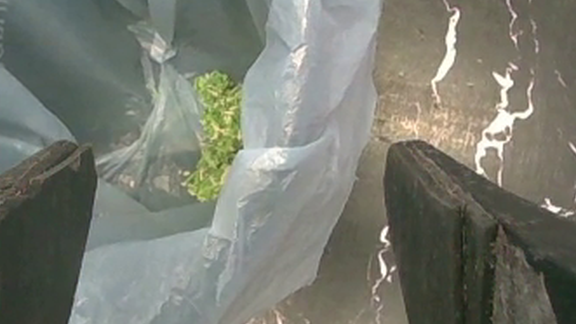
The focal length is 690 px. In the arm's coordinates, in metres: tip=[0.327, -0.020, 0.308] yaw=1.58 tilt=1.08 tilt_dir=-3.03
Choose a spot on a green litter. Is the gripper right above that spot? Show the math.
Green litter: at (220, 93)
Where the gripper would land: (235, 149)
Gap right in the picture ≈ -0.057 m
Gap up in the picture ≈ 0.054 m
Picture right, in the arm's axes = (cos(yaw), sin(yaw)) = (cos(1.58), sin(1.58)) = (-0.009, 1.000)
Picture up, in the arm's axes = (-sin(yaw), cos(yaw)) = (-1.000, -0.009)
Move = gap right × picture right + gap up × picture up = -0.057 × (-0.009, 1.000) + 0.054 × (-1.000, -0.009) = (-0.053, -0.057) m
New position = tip + move = (0.327, -0.020) + (-0.053, -0.057) = (0.274, -0.077) m
Distance to move = √((-0.053)² + (-0.057)²) = 0.078 m
Lined up (within 0.02 m)? 0.078 ≥ 0.02, so no
